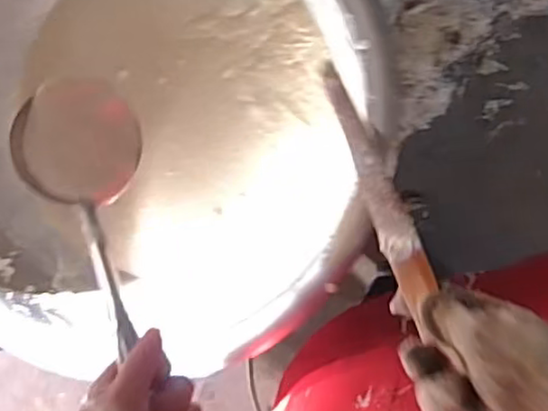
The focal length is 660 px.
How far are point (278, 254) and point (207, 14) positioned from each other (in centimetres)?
28.6

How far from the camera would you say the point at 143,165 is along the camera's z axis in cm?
80.4

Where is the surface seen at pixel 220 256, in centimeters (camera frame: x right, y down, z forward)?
(-5.9, 5.7, 77.7)

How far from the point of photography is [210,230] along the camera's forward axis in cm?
78.2

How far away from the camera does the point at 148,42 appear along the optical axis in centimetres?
78.0

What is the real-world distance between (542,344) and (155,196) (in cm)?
54.3

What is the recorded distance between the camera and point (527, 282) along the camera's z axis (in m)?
0.735

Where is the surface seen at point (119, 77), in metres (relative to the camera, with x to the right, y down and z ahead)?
(-0.179, -0.152, 0.794)

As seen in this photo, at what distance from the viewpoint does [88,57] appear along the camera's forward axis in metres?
0.800

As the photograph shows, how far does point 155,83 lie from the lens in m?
0.786

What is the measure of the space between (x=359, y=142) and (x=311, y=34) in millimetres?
225

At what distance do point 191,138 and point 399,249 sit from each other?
37.7 cm

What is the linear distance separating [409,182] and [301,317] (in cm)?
78.2

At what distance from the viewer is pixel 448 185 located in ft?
4.160

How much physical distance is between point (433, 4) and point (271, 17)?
0.183 metres

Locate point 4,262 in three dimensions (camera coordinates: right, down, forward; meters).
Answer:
(-0.284, 0.059, 0.751)

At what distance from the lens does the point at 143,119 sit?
79.6 centimetres

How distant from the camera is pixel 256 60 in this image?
0.753 metres
